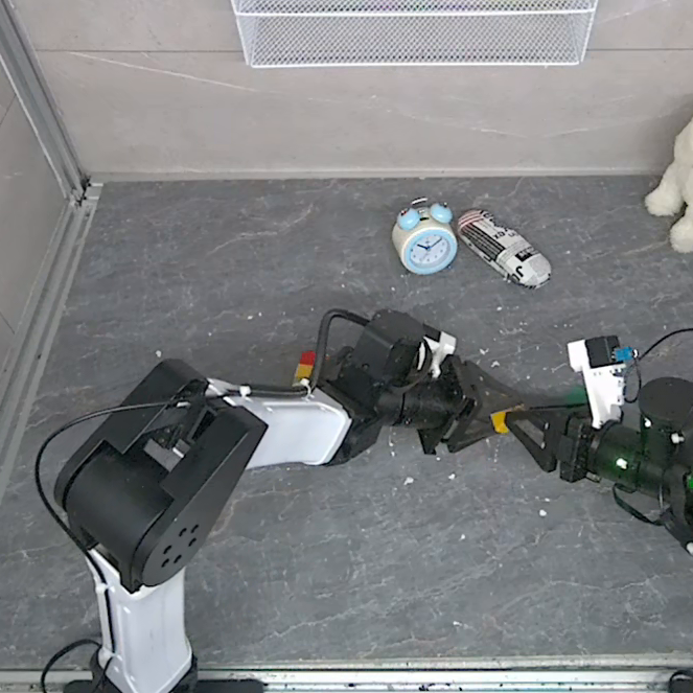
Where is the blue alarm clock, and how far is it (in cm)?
(425, 237), 106.2 cm
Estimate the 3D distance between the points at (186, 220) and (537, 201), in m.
0.550
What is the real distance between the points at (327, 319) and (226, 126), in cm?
48.6
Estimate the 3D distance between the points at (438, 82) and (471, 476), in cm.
56.4
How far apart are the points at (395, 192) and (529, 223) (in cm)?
21.7
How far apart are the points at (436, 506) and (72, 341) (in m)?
0.543
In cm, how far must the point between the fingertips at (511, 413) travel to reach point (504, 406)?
4.7
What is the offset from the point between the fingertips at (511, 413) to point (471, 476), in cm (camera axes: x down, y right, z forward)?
8.3, -4.3, 3.4
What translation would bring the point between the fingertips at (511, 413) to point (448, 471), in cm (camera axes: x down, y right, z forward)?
7.9, -7.0, 3.6
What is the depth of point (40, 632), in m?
0.810
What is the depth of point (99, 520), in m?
0.494
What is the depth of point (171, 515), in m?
0.488
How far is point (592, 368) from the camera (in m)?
0.792
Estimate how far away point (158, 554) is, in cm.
48.3
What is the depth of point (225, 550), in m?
0.862
